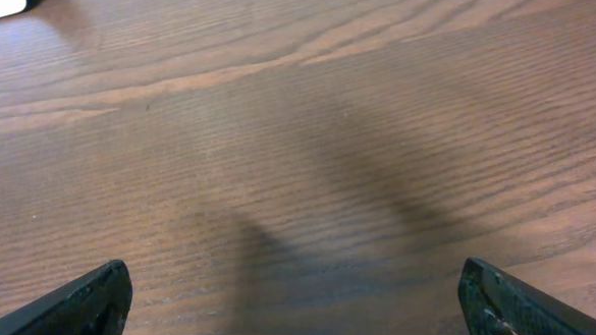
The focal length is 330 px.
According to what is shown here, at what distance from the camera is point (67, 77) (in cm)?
27.4

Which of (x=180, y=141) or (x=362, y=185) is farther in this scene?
(x=180, y=141)

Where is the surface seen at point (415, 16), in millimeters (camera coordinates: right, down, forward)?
(92, -119, 261)

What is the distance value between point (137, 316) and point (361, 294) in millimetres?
110

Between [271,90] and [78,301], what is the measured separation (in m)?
0.186

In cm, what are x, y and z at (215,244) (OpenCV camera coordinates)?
(-4.4, 4.1, 17.6)

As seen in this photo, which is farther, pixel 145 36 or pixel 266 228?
pixel 145 36

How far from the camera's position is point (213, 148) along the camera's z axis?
0.697 ft

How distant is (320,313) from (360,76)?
156mm

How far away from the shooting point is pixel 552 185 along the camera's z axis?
0.172m

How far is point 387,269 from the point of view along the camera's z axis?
0.159 m

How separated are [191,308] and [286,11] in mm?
245

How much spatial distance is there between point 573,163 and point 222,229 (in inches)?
7.50

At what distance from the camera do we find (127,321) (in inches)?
6.26

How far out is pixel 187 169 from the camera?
20.5 cm

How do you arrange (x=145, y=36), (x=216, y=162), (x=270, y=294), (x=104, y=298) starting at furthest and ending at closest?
(x=145, y=36) > (x=216, y=162) > (x=270, y=294) > (x=104, y=298)

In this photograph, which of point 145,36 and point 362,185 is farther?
point 145,36

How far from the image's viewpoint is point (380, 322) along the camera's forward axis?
14.7 cm

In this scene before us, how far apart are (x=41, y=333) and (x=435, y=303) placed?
0.143 metres

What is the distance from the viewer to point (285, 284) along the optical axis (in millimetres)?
160

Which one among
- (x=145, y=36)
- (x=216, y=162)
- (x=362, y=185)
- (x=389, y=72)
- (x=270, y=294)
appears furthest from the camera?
(x=145, y=36)

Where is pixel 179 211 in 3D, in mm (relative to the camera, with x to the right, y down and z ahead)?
(-68, 25, 189)

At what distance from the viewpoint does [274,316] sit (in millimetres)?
153
